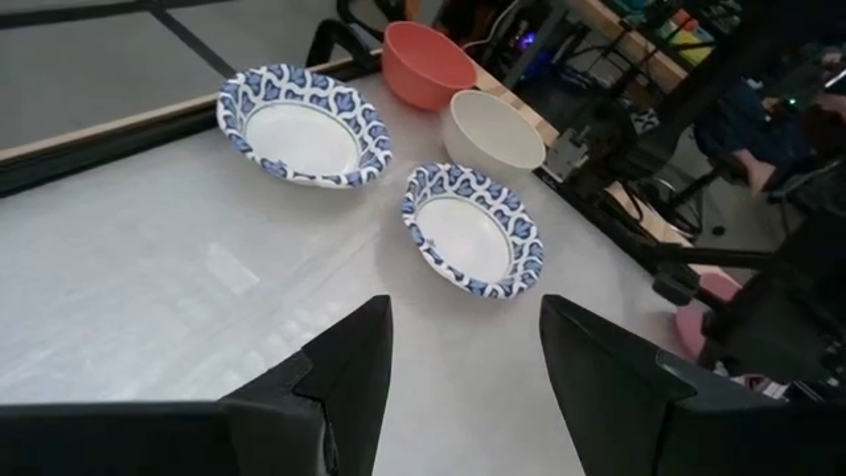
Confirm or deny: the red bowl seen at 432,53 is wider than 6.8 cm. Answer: Yes.
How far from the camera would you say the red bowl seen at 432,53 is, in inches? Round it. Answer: 26 in.
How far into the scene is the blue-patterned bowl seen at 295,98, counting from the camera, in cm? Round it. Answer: 51 cm.
